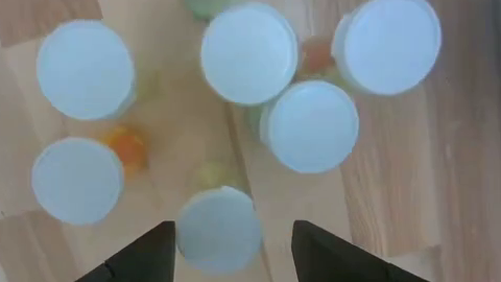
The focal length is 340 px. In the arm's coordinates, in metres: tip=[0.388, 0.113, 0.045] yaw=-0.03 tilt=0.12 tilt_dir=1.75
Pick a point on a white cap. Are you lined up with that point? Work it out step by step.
White cap: pixel (77, 169)
Where the gripper would land: (237, 233)
Gap right in the image ≈ -0.048 m
Gap up in the image ≈ 0.023 m
Image right, in the arm's axes = (cos(yaw), sin(yaw)) = (cos(-0.03), sin(-0.03)) = (1.000, -0.030)
Image up, in the arm's axes = (-sin(yaw), cos(yaw)) = (0.030, 1.000)
Move = gap right × image right + gap up × image up = -0.048 × (1.000, -0.030) + 0.023 × (0.030, 1.000) = (-0.047, 0.024) m
Goal = tip + move = (0.388, 0.113) + (-0.047, 0.024) = (0.341, 0.137) m
Length of the move = √((-0.047)² + 0.024²) = 0.053 m
Lined up (within 0.02 m)? 0.053 ≥ 0.02, so no
